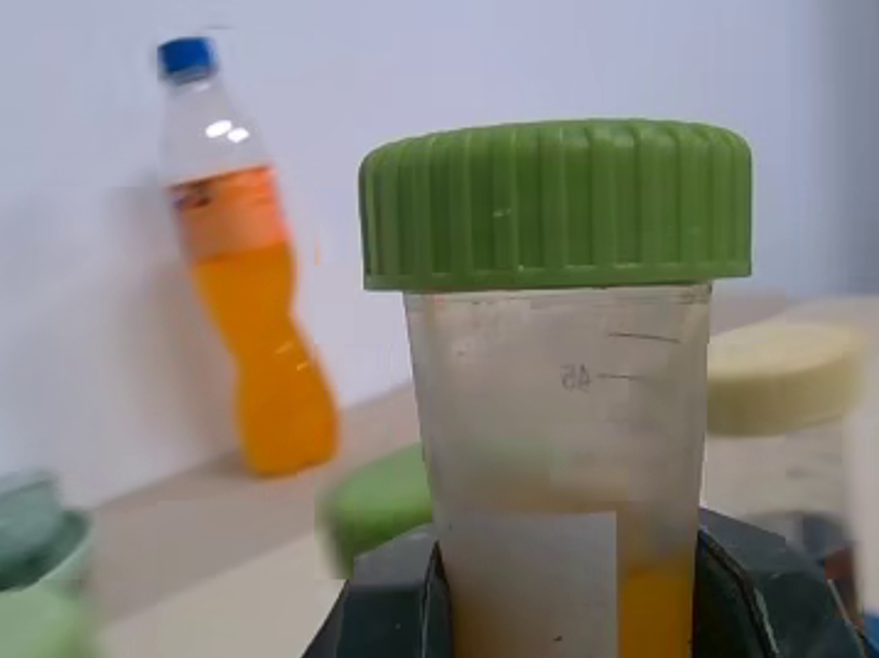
If I drag the green cap near (605, 202) straight toward the cream cap near (779, 376), which way does it move in the image, left or right?
1) left 2) right
2

To check whether a tray fits between them, you run a ruler from the green cap near (605, 202) toward the cream cap near (779, 376). Which way in the picture does it point, right or left?
1) left 2) right
2

If a grayscale depth render shows close things white and distant things black, which would be whiter, the cream cap near (779, 376) or the green cap near (605, 202)?
1) the cream cap 2) the green cap
2

If a lamp at the camera lit two equally pale objects, which would get more light, the cream cap near (779, 376) or the green cap near (605, 202)?
1) the green cap 2) the cream cap
1

